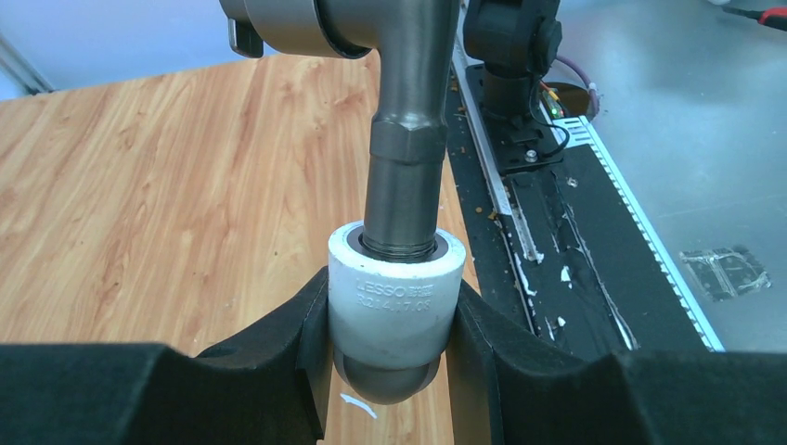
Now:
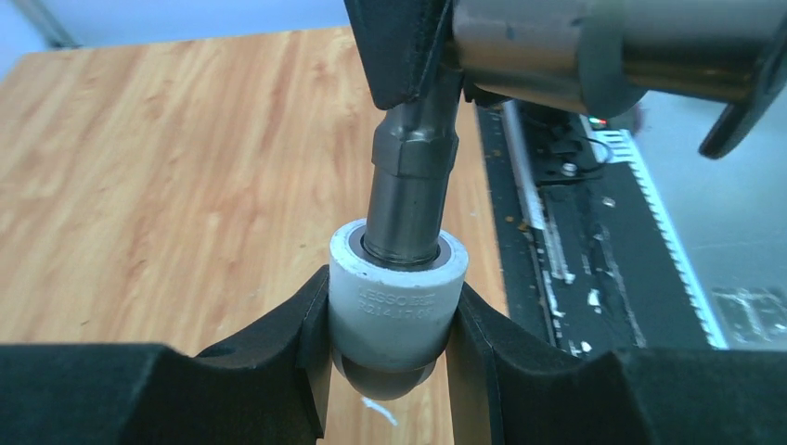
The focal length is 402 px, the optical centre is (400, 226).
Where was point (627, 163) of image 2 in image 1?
[587, 145]
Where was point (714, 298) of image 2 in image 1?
[682, 262]
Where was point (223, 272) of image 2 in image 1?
[197, 286]
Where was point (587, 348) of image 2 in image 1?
[562, 323]
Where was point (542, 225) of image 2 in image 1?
[510, 211]
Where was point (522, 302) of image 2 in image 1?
[498, 287]
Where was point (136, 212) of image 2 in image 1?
[110, 238]
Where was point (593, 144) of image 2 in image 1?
[553, 129]
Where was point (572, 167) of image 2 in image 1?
[534, 153]
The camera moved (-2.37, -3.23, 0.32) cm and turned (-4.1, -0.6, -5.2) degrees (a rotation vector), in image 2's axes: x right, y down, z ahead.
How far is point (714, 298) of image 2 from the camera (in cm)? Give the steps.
Same point in image 1: (682, 262)
Lens distortion: small
Corrected for the turn = (682, 262) rotated by (4.1, 0.6, 5.2) degrees = (683, 259)
Shift in y = 259 - 298 = -39 px
Pixels from centre = 259 - 226 = 33 px
Depth = (focal length * move down - pixels from centre * move ahead) / shift = (402 * (-3.23) - 33 * 0.32) / (-39) = (-1298.46 - 10.56) / (-39) = -1309.02 / (-39) = 33.6 cm
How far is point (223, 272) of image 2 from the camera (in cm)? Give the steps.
Same point in image 1: (197, 286)
Lens distortion: small
Corrected for the turn = (197, 286) rotated by (4.1, 0.6, 5.2) degrees = (200, 238)
Shift in y = 238 - 272 = -34 px
Pixels from centre = 238 - 226 = 12 px
Depth = (focal length * move down - pixels from centre * move ahead) / shift = (402 * (-3.23) - 12 * 0.32) / (-34) = (-1298.46 - 3.84) / (-34) = -1302.3 / (-34) = 38.3 cm
